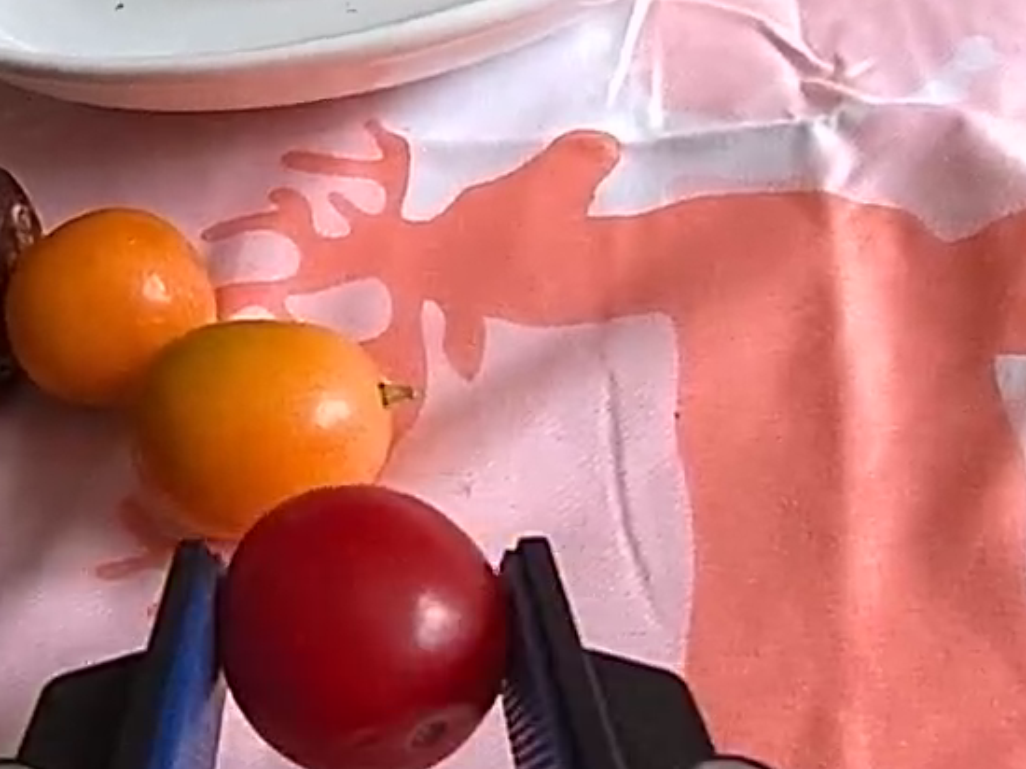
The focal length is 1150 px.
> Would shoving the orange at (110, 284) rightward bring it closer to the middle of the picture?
yes
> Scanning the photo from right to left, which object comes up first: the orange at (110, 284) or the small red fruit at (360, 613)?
the small red fruit
